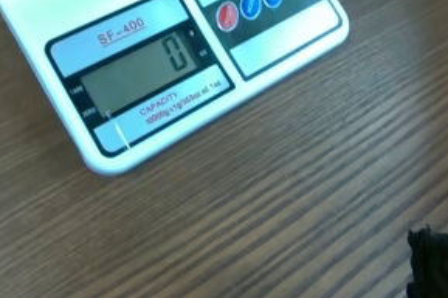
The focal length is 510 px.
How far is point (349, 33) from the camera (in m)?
0.28
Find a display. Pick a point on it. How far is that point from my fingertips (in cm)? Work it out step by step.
Where the fingertips would meet: at (181, 255), depth ≈ 9.5 cm
Display: at (157, 62), depth ≈ 22.4 cm
Forward = object depth - fingertip depth = 22.4 - 9.5 = 12.9 cm
Right of the fingertips ≈ -1.2 cm
Down from the fingertips ≈ -4.0 cm
Total distance = sqrt(forward^2 + right^2 + down^2) = sqrt(12.9^2 + (-1.2)^2 + (-4.0)^2) = 13.6 cm
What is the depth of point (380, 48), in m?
0.28
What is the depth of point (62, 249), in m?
0.20
